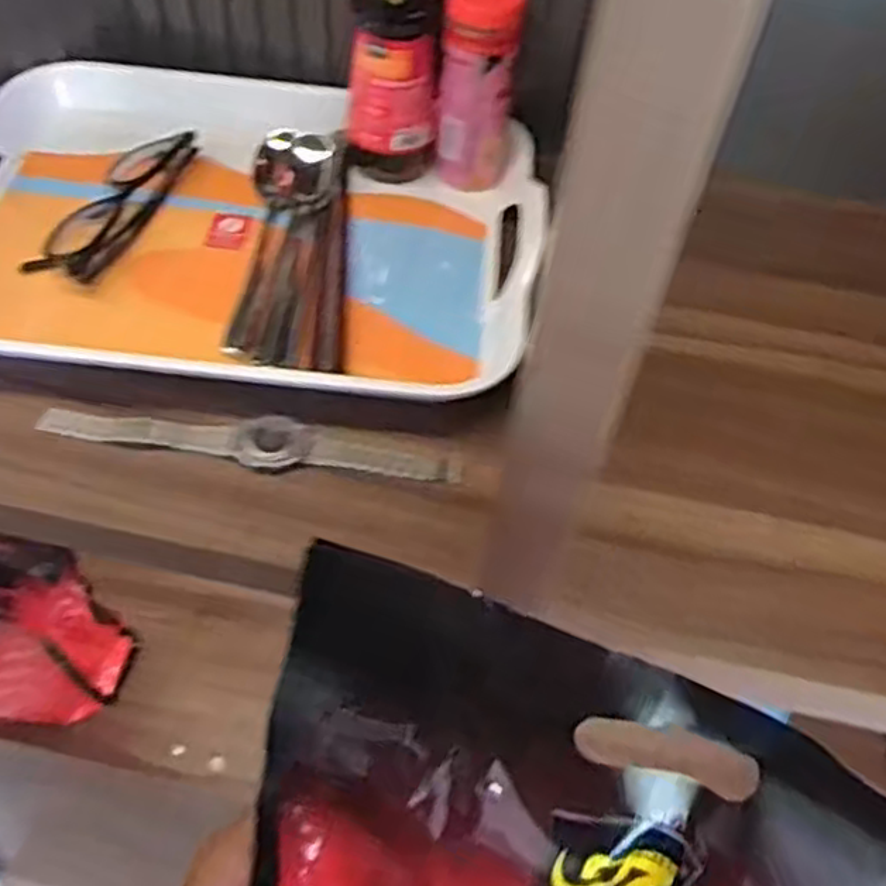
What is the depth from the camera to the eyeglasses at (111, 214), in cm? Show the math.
Edges: (190, 131), (60, 270)
Real size across the line of sight: about 11.7 cm
Size in pixels = sqrt((190 - 60)^2 + (270 - 131)^2) = 190 px
Focal length: about 900 px
Distance = focal length * real size / size in pixels = 900 * 11.7 / 190 = 55.4 cm
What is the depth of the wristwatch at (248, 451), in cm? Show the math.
Edges: (35, 430), (444, 456)
Real size across the line of sight: about 21.0 cm
Size in pixels = sqrt((444 - 35)^2 + (456 - 430)^2) = 410 px
Distance = focal length * real size / size in pixels = 900 * 21.0 / 410 = 46.1 cm
